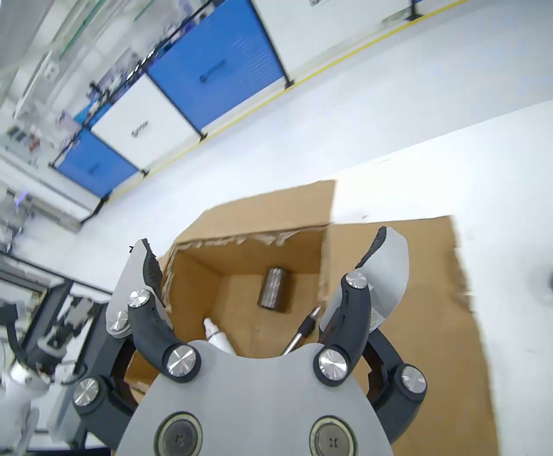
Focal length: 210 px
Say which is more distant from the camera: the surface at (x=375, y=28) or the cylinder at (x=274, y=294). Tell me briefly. It would be the surface at (x=375, y=28).
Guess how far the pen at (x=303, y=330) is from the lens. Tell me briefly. I'd estimate 0.33m.
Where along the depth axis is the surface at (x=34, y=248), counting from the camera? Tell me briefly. Its depth is about 3.58m.
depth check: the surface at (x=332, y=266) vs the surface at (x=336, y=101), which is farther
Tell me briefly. That's the surface at (x=336, y=101).
